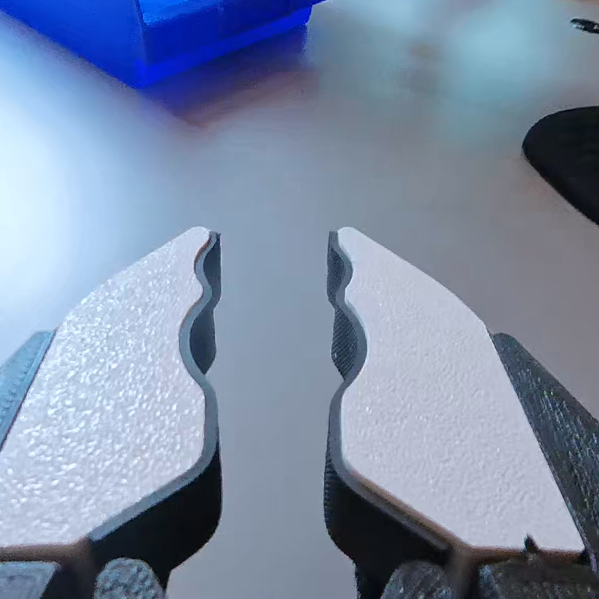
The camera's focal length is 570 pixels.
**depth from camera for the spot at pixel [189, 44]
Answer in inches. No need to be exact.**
That's 14 inches.

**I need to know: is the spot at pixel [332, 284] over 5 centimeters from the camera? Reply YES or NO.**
YES

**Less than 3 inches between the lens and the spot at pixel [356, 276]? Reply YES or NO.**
NO

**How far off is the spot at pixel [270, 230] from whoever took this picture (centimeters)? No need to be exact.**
Depth: 29 centimeters.

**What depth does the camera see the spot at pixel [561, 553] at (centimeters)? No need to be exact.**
It's 7 centimeters away.

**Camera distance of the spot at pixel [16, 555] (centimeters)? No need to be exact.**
Maybe 6 centimeters.

